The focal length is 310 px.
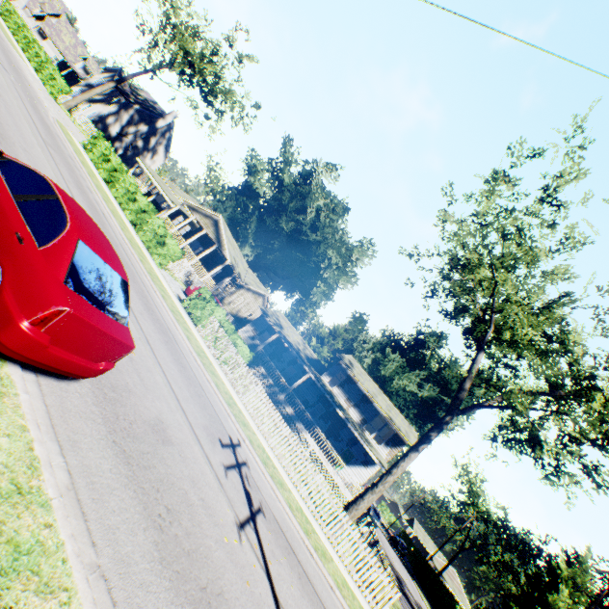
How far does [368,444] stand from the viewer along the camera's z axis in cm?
2638

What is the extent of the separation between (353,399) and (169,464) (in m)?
27.9

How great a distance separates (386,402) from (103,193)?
31.8m

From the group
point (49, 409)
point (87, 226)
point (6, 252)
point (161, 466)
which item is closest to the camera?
point (6, 252)

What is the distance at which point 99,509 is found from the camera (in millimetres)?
3853

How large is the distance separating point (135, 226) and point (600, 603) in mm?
74598

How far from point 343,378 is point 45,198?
31.1 m

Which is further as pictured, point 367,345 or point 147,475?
point 367,345

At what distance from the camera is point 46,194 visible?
4596 mm

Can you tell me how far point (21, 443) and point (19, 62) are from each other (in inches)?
1421

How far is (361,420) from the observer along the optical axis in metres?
31.0

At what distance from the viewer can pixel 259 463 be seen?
37.0ft

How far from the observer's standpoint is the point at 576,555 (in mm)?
35842

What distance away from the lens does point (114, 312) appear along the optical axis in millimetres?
4711

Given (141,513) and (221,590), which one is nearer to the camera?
(141,513)

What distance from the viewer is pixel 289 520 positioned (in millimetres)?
10299

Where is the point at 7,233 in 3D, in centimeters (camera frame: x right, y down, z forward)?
(-381, -91, 397)

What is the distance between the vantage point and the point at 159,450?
5.93m

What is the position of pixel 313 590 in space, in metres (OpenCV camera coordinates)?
(0.25, 7.61, 8.24)

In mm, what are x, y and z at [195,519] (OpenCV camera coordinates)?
(-1935, 3819, 5489)

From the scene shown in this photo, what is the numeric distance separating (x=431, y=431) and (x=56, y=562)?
15997 mm

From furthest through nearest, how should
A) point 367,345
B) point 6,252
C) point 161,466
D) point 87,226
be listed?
point 367,345
point 161,466
point 87,226
point 6,252
